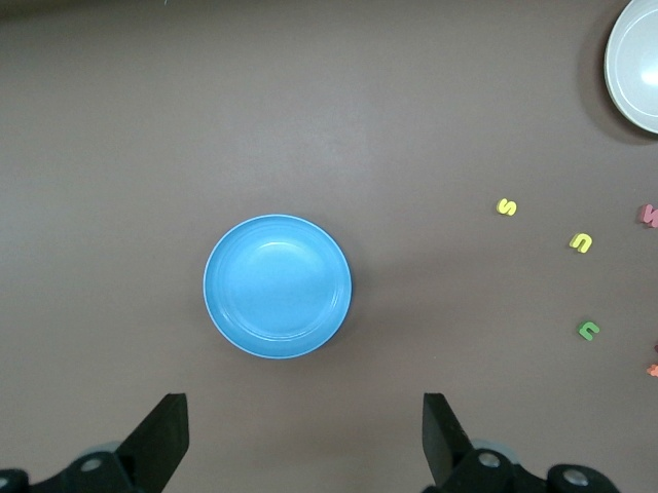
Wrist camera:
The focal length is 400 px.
For a two-finger grasp, how wide is the blue plate @ (278,281)? Roughly is fine. -> 8 inches
distance from camera to the blue plate @ (278,281)? Roughly is fine. -> 22 inches
